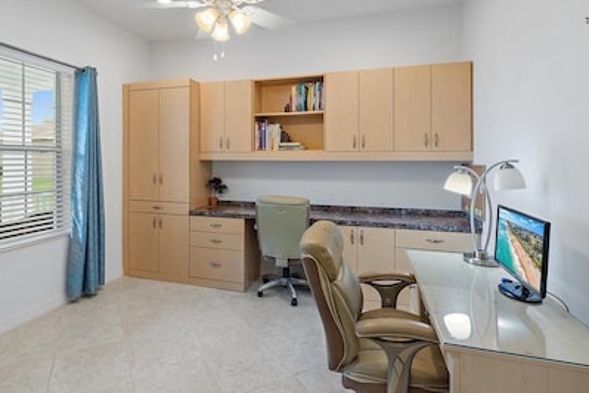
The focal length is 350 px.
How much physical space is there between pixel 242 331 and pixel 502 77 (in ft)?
8.58

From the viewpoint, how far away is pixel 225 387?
212 cm

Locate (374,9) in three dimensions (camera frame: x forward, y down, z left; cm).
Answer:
(339, -189, -78)

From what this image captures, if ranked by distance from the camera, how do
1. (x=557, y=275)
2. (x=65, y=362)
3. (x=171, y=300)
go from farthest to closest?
(x=171, y=300) → (x=65, y=362) → (x=557, y=275)

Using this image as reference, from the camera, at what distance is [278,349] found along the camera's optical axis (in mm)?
2568

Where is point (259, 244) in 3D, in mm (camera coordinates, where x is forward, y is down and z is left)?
(3629, 472, 396)

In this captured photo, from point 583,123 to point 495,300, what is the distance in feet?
2.77

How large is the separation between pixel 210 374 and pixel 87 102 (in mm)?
2576

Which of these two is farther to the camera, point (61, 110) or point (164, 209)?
point (164, 209)

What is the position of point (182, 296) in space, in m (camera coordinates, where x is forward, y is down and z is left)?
(3.42, 0.96, 1.13)

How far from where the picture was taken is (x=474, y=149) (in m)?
3.16

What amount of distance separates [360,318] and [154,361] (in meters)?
1.42

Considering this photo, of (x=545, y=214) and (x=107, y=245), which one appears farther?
(x=107, y=245)

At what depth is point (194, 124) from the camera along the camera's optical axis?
12.1 ft

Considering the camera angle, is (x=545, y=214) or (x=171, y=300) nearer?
(x=545, y=214)

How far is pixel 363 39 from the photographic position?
3566mm

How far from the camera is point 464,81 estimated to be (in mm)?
3147

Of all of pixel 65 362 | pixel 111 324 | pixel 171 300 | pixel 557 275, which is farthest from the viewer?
pixel 171 300

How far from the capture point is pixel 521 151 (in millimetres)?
2164

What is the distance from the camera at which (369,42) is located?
3559 millimetres

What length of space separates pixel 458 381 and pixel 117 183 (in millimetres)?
3590

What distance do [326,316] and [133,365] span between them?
1503 millimetres

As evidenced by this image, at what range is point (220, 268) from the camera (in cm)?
362
